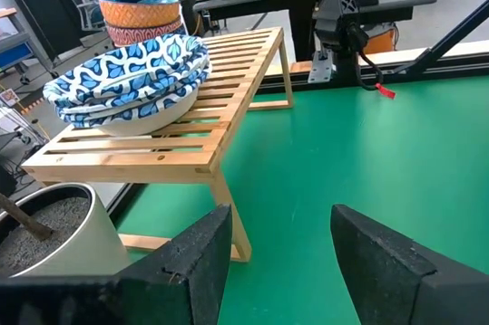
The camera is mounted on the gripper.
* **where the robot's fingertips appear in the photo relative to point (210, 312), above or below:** above
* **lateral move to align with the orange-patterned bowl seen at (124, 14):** left by 0.198 metres
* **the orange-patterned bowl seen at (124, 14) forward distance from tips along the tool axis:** 0.366 metres
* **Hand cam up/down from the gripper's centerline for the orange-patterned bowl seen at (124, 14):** up
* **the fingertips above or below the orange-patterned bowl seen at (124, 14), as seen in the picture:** below
